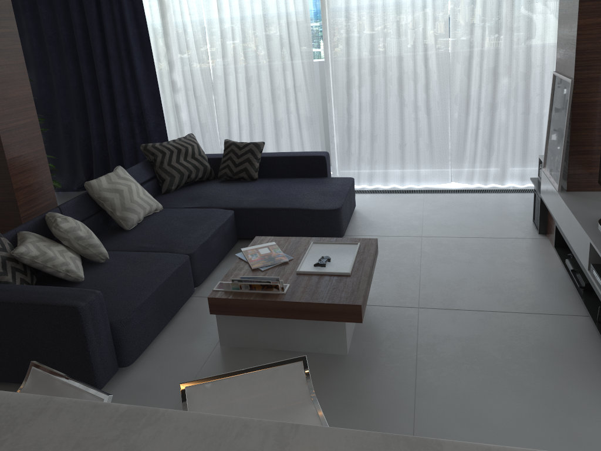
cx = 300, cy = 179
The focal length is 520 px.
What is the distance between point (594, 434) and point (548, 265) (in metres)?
1.52

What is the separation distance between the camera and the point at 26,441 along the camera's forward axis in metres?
1.22

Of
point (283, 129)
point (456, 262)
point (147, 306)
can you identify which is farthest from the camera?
point (283, 129)

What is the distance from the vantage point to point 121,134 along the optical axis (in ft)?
18.9

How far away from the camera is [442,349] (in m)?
2.65

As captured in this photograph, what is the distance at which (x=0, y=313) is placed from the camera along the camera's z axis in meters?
2.51

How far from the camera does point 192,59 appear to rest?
542 cm

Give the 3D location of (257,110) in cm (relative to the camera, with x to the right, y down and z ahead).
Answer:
(-45, -72, 545)

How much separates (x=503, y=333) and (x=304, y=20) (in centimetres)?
346

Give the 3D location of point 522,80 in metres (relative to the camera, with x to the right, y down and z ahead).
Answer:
(2.01, -0.90, 4.69)

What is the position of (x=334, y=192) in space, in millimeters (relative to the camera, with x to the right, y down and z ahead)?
(284, 113, 4286)

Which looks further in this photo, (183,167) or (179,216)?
(183,167)

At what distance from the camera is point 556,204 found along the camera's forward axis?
3.30 meters

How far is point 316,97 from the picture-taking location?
5.24 meters

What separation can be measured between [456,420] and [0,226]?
4047 millimetres

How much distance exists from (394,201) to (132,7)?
334 cm

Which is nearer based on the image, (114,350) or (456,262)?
(114,350)

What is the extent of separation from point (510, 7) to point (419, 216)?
2010 mm

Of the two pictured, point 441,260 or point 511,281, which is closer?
point 511,281

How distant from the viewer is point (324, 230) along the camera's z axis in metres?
4.02

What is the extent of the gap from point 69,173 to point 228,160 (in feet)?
8.07

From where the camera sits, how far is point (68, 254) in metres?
3.07

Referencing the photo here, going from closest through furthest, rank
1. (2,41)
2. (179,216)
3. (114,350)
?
(114,350), (179,216), (2,41)
